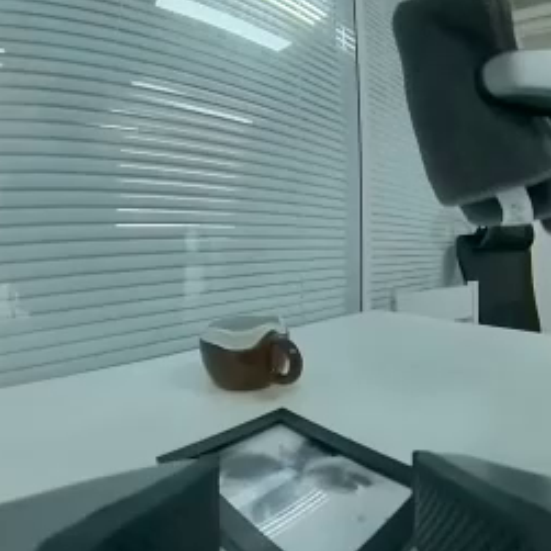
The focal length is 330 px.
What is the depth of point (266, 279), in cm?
61.0
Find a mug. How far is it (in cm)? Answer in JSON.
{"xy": [249, 358], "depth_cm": 33.7}
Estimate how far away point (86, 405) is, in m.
0.300
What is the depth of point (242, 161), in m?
0.544
